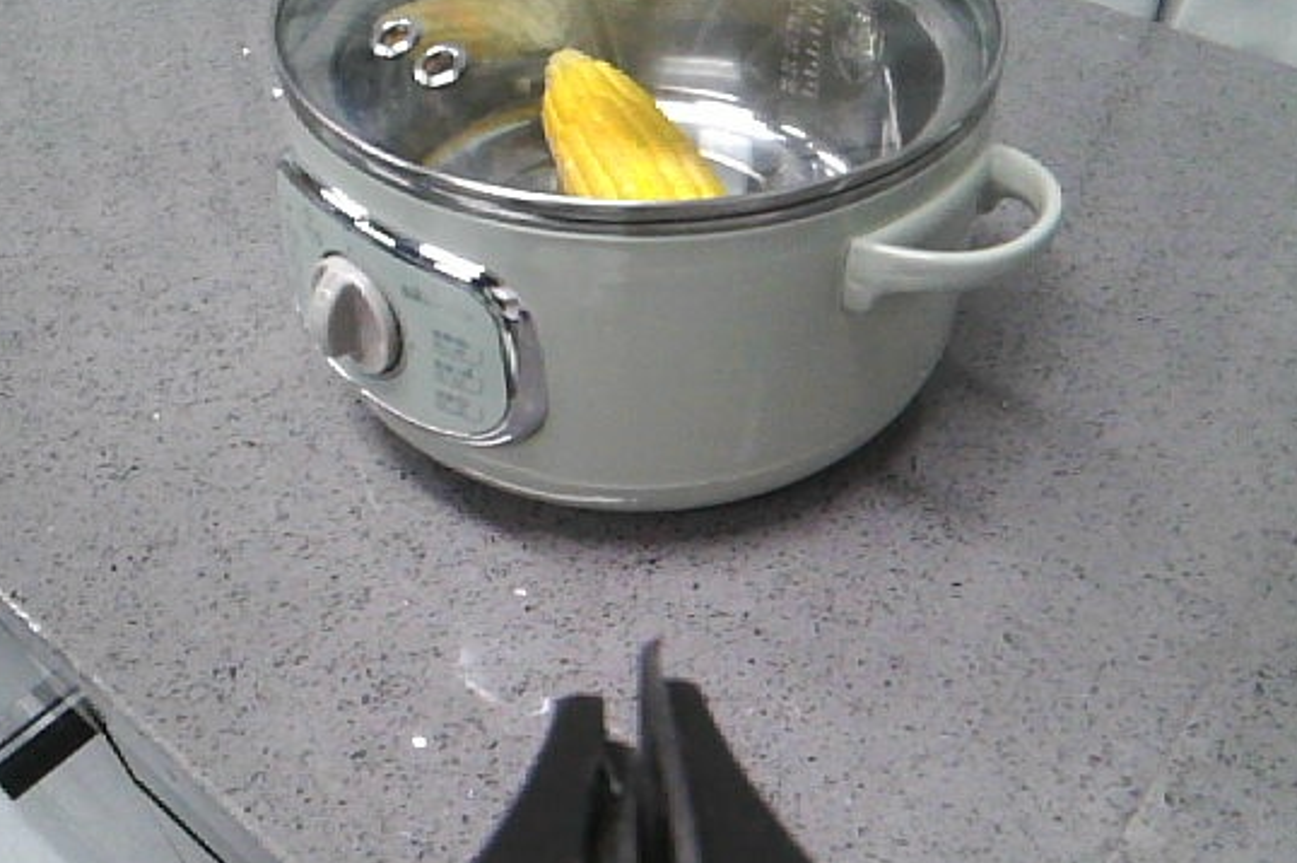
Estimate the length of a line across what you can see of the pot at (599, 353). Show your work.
Physical span ≈ 24.1 cm
Edge pixels: (280, 207), (1059, 207)
Span in the image = 1059 - 280 = 779 px
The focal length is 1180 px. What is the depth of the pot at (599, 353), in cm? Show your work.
Depth = focal length · physical span / span in the image = 1180 · 24.1 / 779 = 36.5 cm
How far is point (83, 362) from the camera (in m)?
0.48
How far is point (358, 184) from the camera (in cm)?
35.0
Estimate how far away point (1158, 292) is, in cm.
51.1
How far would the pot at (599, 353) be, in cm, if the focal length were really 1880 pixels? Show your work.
Depth = focal length · physical span / span in the image = 1880 · 24.1 / 779 = 58.2 cm
